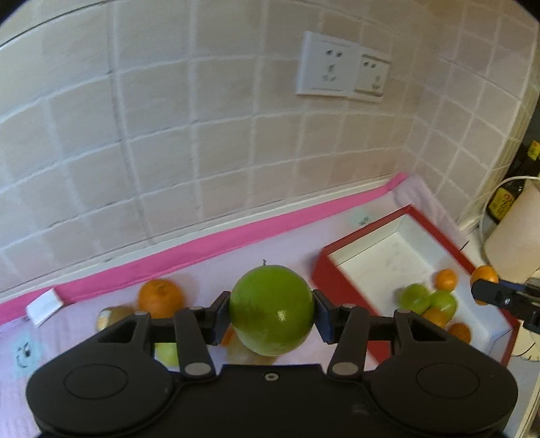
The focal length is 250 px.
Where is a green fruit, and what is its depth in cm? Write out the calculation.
Pixel: (270, 303)
Endpoints: (229, 310), (314, 310)
Size in pixels = 314 - 229 = 85 px
Actual size ≈ 4.3 cm
Depth = focal length × actual size / size in pixels = 250 × 4.3 / 85 = 12.6 cm
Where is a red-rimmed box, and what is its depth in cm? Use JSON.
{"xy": [364, 270], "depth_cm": 36.8}
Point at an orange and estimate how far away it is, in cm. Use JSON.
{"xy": [160, 298], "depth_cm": 25.2}
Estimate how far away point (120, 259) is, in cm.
30.9
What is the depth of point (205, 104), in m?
0.24
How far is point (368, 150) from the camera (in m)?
0.43
